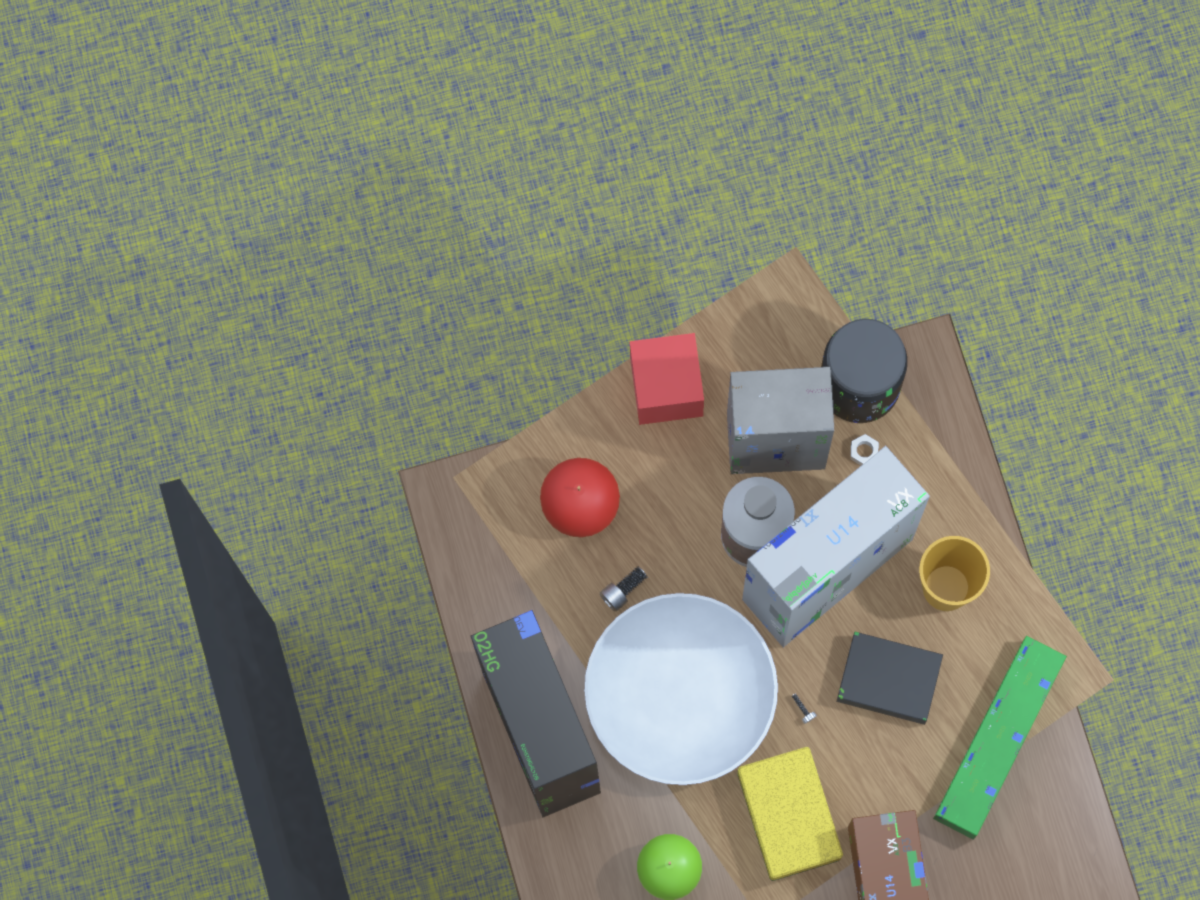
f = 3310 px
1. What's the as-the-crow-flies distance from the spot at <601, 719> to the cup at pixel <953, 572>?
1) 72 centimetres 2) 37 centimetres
2
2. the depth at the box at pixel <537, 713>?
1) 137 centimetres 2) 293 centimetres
2
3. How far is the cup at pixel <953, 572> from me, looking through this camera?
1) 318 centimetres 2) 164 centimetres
1
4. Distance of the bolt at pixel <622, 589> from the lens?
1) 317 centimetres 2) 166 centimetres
1
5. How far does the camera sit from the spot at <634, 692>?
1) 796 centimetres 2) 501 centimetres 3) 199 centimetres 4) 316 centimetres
4
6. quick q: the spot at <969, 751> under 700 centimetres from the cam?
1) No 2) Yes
2
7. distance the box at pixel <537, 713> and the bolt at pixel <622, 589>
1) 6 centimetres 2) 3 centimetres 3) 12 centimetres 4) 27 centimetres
4
